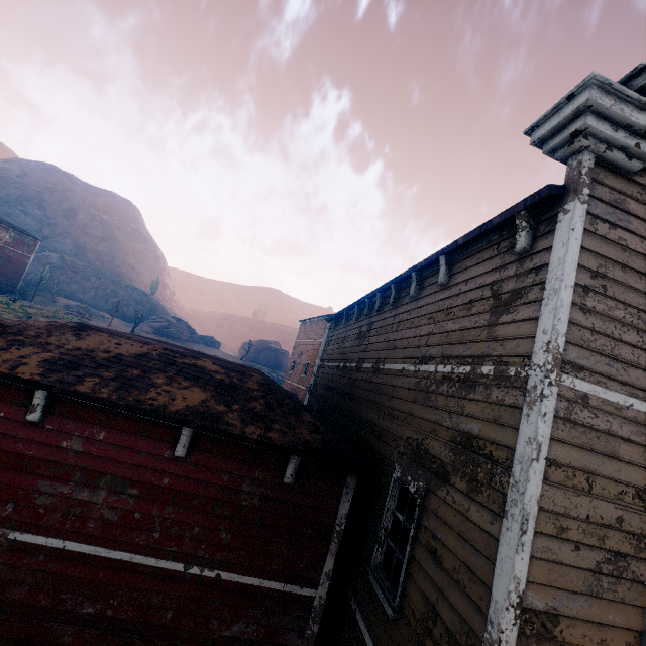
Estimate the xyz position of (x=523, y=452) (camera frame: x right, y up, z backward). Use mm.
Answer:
(1955, -1266, -3152)

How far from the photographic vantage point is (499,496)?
329cm

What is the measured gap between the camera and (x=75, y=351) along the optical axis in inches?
225

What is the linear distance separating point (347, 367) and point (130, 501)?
21.3ft

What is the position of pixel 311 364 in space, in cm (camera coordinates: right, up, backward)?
(-94, -340, -2619)

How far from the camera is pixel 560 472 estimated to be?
3145 mm

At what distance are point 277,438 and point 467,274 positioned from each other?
4090 mm

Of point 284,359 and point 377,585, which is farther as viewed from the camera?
point 284,359

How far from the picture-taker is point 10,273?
36.1 meters

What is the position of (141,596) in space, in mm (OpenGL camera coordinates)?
(-2691, -4055, -4797)

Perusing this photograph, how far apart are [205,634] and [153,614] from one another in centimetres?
84

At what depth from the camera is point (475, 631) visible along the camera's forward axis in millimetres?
3039

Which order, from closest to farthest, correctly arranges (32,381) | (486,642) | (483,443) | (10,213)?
(486,642)
(483,443)
(32,381)
(10,213)

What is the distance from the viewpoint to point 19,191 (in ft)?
206

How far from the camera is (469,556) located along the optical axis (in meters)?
3.39

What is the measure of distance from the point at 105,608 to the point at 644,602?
6.63 m

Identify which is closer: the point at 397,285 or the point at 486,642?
the point at 486,642

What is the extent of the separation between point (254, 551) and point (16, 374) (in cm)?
442

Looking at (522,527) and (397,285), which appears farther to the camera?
(397,285)

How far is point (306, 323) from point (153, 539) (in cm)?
2679

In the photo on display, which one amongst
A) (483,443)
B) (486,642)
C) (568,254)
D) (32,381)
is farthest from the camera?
(32,381)

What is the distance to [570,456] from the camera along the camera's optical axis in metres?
3.17

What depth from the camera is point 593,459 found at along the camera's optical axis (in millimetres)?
3225
